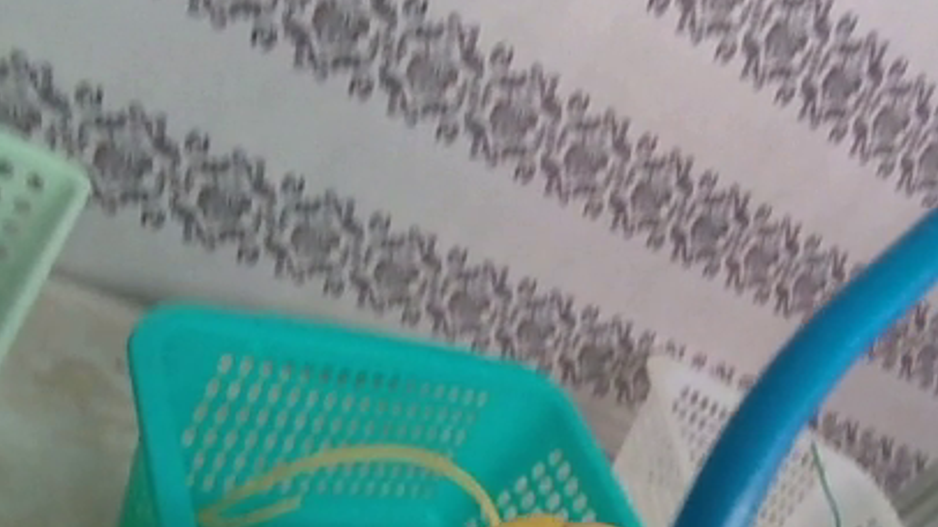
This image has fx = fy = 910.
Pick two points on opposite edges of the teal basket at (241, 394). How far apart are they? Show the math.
Actual size ≈ 22.7 cm
Edge pixels: (121, 525), (530, 370)
Apparent size = √((530 − 121)² + (525 − 370)²) = 437 px
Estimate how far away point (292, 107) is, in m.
0.511
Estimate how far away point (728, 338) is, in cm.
72.6
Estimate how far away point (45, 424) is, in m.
0.429
